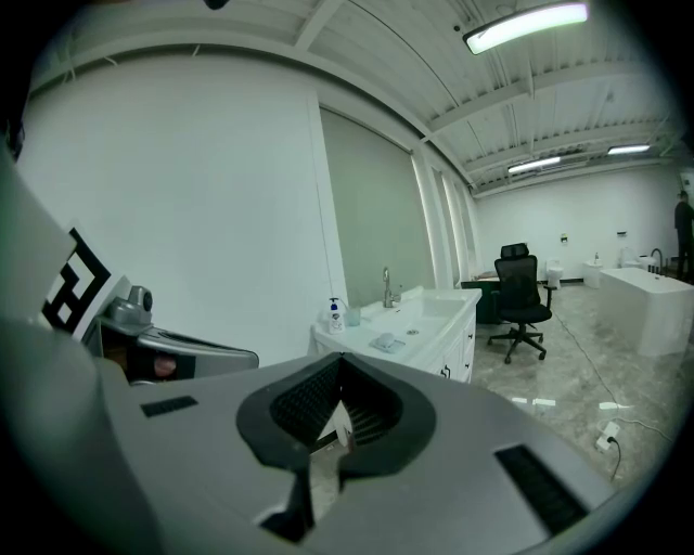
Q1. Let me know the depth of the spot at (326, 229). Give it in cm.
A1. The camera is 84.2cm from the spot at (326, 229).

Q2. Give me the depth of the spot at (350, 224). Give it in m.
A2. Approximately 1.173m.

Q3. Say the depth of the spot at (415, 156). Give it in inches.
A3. The depth is 74.7in.

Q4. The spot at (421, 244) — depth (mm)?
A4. That's 1791mm.

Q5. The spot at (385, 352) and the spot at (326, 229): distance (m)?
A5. Looks like 0.645m.

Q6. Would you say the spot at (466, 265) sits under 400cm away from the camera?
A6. Yes

